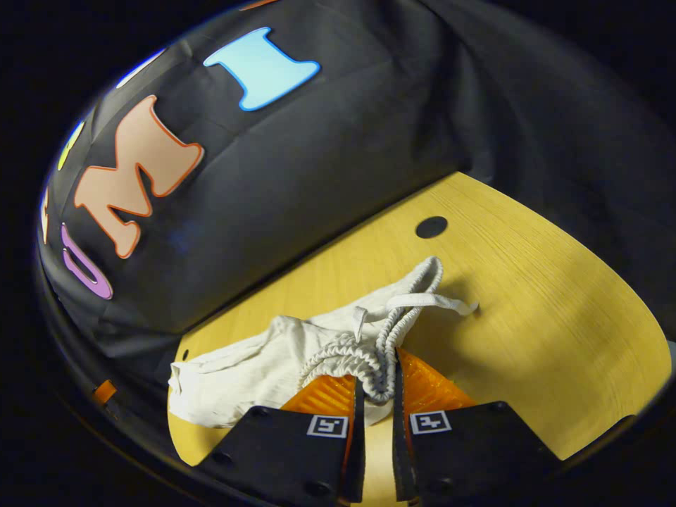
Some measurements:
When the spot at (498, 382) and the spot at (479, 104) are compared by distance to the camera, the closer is the spot at (498, 382).
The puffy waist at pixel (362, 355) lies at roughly 12 centimetres from the camera.
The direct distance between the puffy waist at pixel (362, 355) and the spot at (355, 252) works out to 33 centimetres.
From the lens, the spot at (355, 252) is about 44 centimetres away.
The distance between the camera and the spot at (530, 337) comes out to 14 centimetres.
